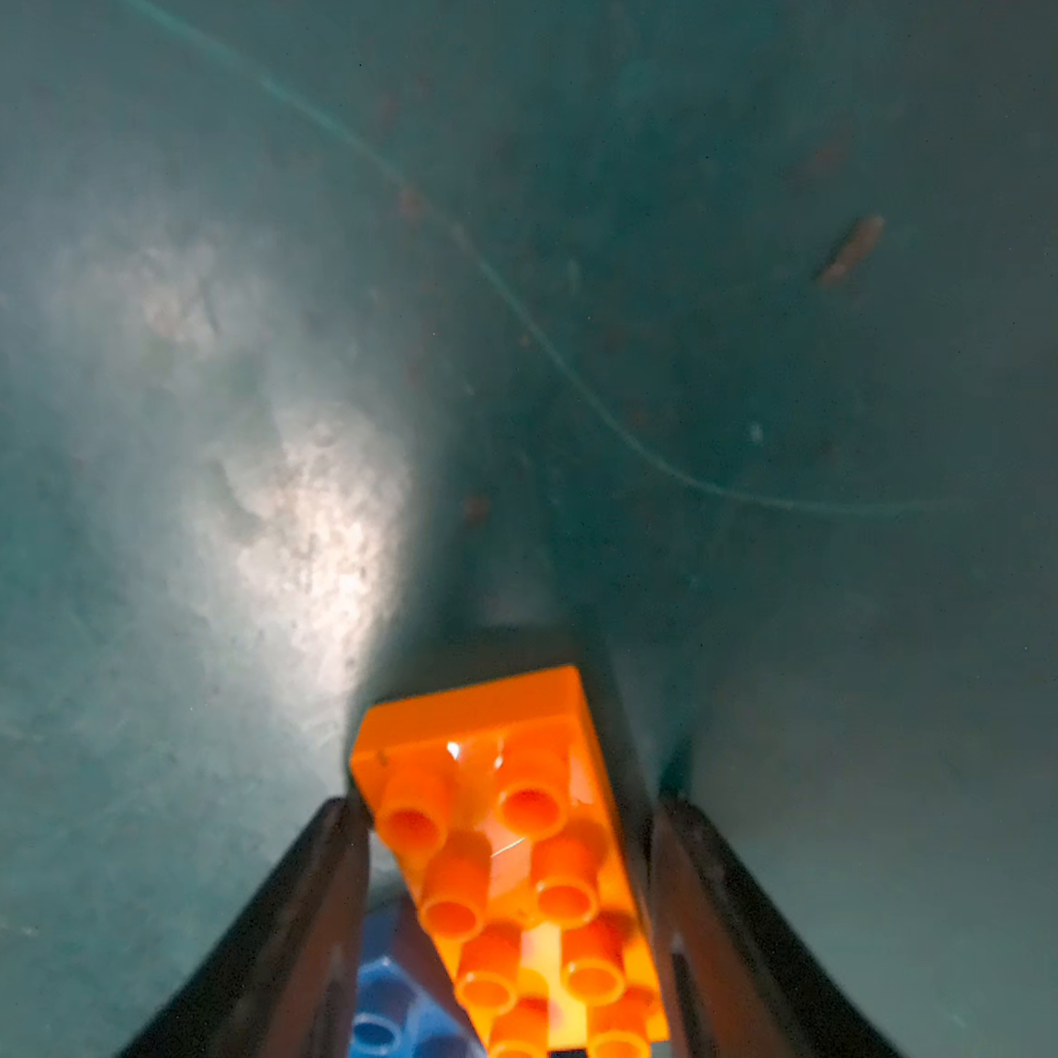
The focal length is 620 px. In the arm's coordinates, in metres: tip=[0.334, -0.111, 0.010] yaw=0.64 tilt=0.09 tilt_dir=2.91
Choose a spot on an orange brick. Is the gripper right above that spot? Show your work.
Orange brick: pixel (476, 765)
Spot straight below the gripper: (517, 844)
Offset right in the image ≈ -0.005 m
Offset up in the image ≈ 0.022 m
Image right, in the arm's axes = (cos(yaw), sin(yaw)) = (cos(0.64), sin(0.64)) = (0.802, 0.597)
Image up, in the arm's axes = (-sin(yaw), cos(yaw)) = (-0.597, 0.802)
Move = offset right × image right + offset up × image up = -0.005 × (0.802, 0.597) + 0.022 × (-0.597, 0.802) = (-0.017, 0.015) m
Goal = tip + move = (0.334, -0.111) + (-0.017, 0.015) = (0.317, -0.096) m
Distance to move = √((-0.017)² + 0.015²) = 0.023 m
Lined up (within 0.02 m)? 0.023 ≥ 0.02, so no
